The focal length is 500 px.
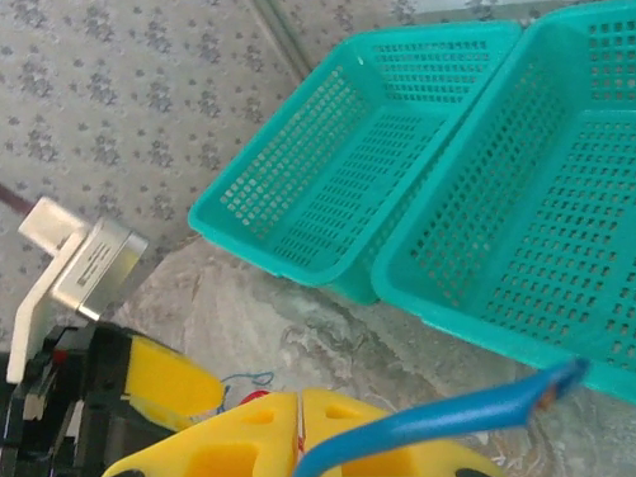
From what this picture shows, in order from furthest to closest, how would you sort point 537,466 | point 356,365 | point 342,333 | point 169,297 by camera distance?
point 169,297 > point 342,333 > point 356,365 > point 537,466

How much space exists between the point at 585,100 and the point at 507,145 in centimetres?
12.3

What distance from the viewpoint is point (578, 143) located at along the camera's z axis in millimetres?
505

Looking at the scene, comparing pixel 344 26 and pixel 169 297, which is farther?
pixel 344 26

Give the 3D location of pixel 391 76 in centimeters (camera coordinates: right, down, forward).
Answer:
(9.8, -21.8, 66.7)

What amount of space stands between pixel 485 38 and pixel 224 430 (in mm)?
554

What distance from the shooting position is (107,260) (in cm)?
20.6

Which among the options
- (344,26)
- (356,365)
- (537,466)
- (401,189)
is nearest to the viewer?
(537,466)

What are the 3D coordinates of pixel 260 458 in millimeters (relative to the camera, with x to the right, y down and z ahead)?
(-8, 31, 69)

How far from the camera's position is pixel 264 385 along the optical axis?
1.662 feet

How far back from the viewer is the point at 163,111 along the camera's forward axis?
29.61 inches

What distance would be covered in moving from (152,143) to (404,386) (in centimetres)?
53.6

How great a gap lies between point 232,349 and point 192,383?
27.9 cm

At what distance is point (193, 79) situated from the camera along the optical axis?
30.32 inches

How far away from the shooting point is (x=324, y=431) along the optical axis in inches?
2.92

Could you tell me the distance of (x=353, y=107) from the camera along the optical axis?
0.690 metres

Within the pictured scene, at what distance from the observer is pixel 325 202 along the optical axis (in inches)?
25.23

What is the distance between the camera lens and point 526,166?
19.09 inches

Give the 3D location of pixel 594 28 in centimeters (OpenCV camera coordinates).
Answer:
(26.1, -19.8, 47.2)

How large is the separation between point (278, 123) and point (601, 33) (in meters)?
0.356

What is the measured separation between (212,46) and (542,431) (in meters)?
0.692

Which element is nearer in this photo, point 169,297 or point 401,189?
point 401,189
